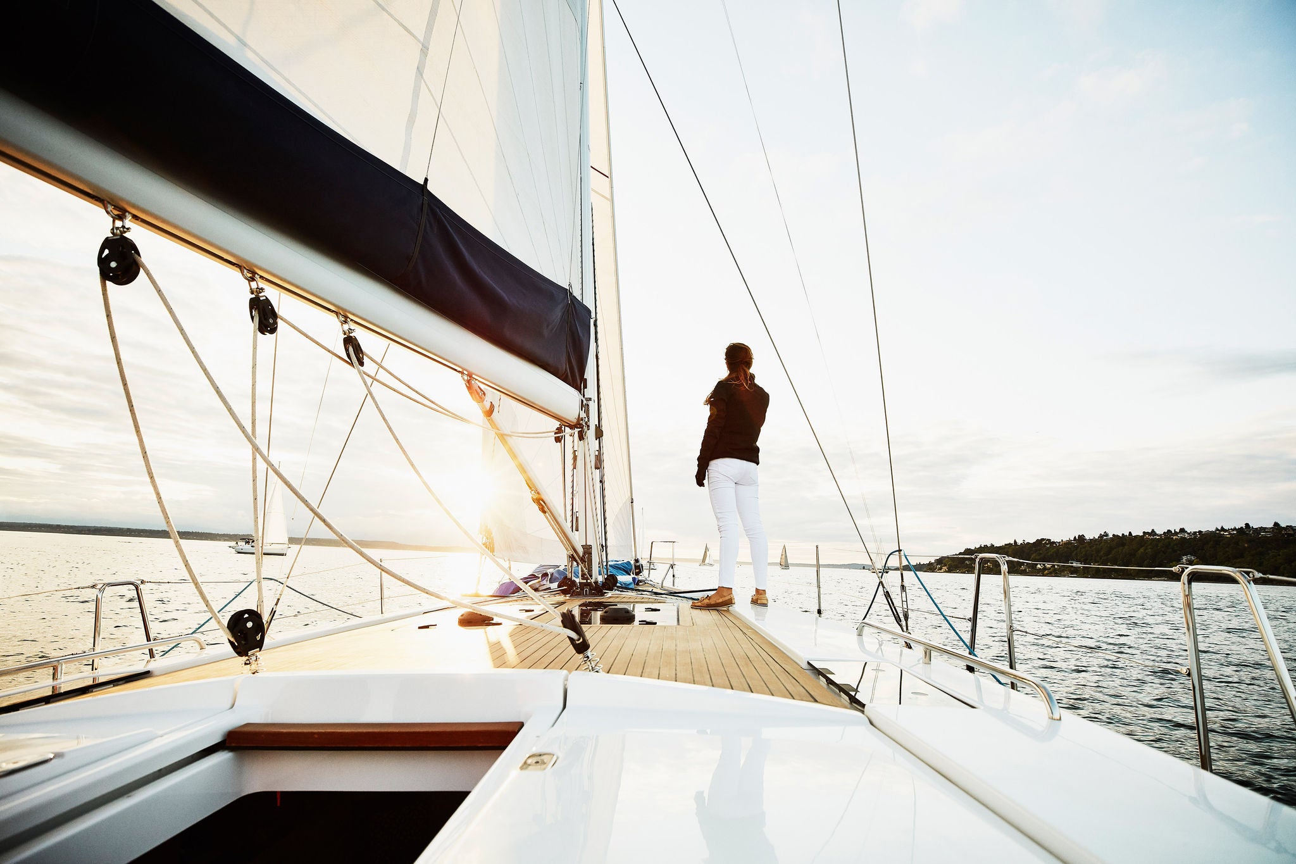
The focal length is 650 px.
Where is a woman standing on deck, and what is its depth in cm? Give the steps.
Location: (735, 471)
Endpoints: (733, 604), (735, 342)
Span in pixels = √((735 − 733)² + (604 − 342)²) = 262 px
True span ≈ 173.0 cm
Depth = focal length × true span / span in pixels = 650 × 173.0 / 262 = 429.2 cm
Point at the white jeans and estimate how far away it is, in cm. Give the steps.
Location: (735, 508)
Endpoints: (727, 459), (757, 587)
Span in pixels = √((757 − 727)² + (587 − 459)²) = 131 px
True span ≈ 86.6 cm
Depth = focal length × true span / span in pixels = 650 × 86.6 / 131 = 429.7 cm
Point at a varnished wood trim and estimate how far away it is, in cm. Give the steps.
Location: (373, 736)
Endpoints: (226, 736), (516, 736)
Span in pixels = 516 − 226 = 290 px
True span ≈ 82.5 cm
Depth = focal length × true span / span in pixels = 650 × 82.5 / 290 = 184.9 cm
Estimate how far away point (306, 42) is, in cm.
217.3
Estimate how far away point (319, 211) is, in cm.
190.3
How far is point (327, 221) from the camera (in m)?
1.920
